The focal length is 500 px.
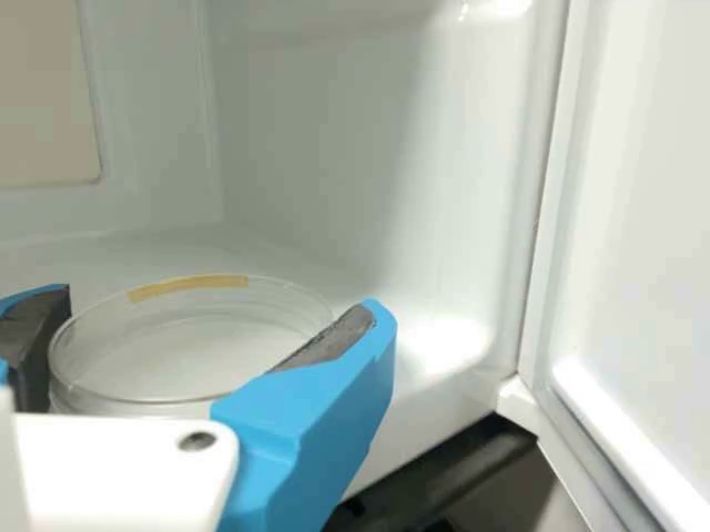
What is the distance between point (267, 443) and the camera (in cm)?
6.9

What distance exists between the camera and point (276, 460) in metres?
0.068

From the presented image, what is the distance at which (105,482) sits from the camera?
0.056 metres

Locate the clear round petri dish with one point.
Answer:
(168, 350)

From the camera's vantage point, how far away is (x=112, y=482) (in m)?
0.056

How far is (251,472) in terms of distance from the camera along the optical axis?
6.5 cm

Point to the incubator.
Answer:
[321, 132]
